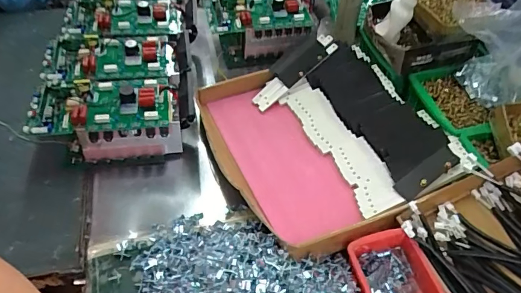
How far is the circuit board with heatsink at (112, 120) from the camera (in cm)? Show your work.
Edge pixels: (21, 129), (180, 125)
Actual size: about 30.9 cm
Size in pixels = sqrt((180 - 21)^2 + (129 - 125)^2) = 159 px
Focal length: about 410 px
Distance = focal length * actual size / size in pixels = 410 * 30.9 / 159 = 79.7 cm
